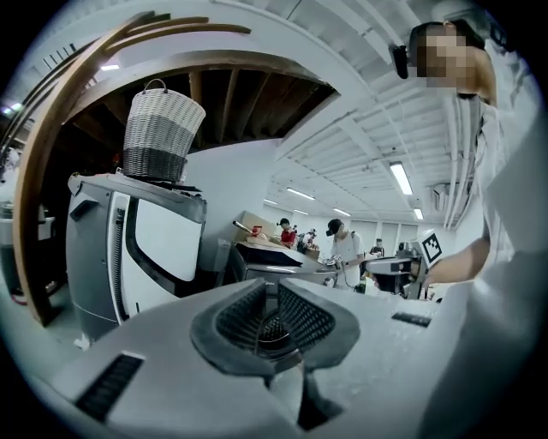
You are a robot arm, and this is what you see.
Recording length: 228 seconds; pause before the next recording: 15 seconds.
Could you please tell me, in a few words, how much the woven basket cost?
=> Can't tell from the photo.
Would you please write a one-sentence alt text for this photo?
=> A fisheye view past a gripper's dark ridged fingers shows a bright indoor workspace with several people and a woven basket on top of a grey and white machine.
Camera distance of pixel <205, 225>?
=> 169 cm.
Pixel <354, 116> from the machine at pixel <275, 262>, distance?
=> 168 cm.
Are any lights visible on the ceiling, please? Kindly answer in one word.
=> Yes
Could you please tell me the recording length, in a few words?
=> 228 seconds
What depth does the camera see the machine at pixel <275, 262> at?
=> 64 cm.
